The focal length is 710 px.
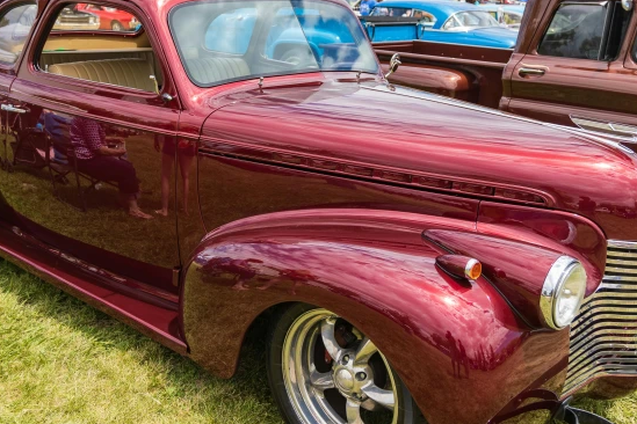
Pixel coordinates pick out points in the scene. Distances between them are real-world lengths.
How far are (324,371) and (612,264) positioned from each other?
3.69ft

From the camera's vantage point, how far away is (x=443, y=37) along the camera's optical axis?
12892 mm

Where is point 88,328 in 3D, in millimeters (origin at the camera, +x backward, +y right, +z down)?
(-3718, -1214, 616)

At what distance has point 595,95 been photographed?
546 centimetres

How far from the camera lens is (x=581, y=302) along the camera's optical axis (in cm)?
232

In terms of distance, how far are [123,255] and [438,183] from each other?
167 centimetres

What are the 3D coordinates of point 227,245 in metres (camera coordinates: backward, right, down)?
(-2.77, -0.35, 0.13)

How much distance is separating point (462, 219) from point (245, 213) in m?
0.91

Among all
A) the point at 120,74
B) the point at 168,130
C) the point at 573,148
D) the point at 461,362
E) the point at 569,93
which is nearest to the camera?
the point at 461,362

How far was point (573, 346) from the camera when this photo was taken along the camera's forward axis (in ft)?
8.00

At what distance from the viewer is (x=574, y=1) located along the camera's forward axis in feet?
18.5

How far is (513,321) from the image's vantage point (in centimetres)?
225

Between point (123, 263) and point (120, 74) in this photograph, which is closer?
point (123, 263)

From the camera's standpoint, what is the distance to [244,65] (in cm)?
332

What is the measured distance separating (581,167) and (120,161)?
1.99 meters

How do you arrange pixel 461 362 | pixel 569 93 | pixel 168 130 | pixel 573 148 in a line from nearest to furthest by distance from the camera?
pixel 461 362 → pixel 573 148 → pixel 168 130 → pixel 569 93

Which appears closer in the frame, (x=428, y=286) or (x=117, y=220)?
(x=428, y=286)

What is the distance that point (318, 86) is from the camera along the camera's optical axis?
11.1 ft

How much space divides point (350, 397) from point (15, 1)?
117 inches

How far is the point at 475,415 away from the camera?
85.4 inches

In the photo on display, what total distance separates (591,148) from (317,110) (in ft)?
3.50

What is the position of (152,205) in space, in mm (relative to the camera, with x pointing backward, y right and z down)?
(-3192, -752, -29)
